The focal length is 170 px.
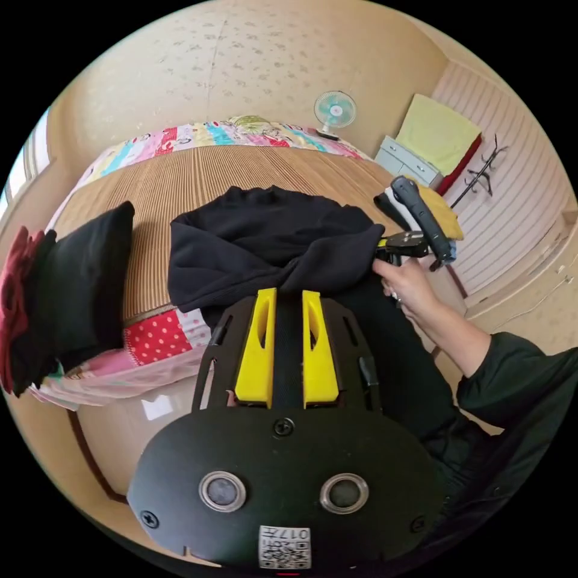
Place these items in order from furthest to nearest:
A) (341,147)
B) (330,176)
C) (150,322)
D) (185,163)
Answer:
1. (341,147)
2. (330,176)
3. (185,163)
4. (150,322)

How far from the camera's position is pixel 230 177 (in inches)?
21.82

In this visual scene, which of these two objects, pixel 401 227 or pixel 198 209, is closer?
pixel 198 209

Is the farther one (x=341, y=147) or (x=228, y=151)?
(x=341, y=147)

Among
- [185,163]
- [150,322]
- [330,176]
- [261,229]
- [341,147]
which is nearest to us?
[150,322]

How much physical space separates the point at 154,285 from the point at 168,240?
134mm

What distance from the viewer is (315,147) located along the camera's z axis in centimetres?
106.2

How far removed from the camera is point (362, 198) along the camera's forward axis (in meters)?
0.738

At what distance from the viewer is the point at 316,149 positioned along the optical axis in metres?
1.024

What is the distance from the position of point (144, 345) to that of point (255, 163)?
862 mm

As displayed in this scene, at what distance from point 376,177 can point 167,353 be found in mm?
1522

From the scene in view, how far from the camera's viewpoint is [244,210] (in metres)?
0.416

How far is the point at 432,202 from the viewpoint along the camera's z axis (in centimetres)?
57.4

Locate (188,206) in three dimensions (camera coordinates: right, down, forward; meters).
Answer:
(-0.326, -0.280, 0.429)

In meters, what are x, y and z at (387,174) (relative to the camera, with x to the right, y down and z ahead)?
(0.860, -1.095, 1.152)

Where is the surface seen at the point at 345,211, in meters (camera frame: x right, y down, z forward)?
(0.159, -0.250, 0.452)

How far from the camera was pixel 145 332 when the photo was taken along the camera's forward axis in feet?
0.858

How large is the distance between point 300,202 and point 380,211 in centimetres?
50.6

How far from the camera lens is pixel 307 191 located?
0.627 meters

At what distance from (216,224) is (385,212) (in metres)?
0.797

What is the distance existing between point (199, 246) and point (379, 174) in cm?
149.8

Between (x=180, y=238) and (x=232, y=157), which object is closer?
(x=180, y=238)

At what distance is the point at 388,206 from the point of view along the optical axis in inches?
28.40
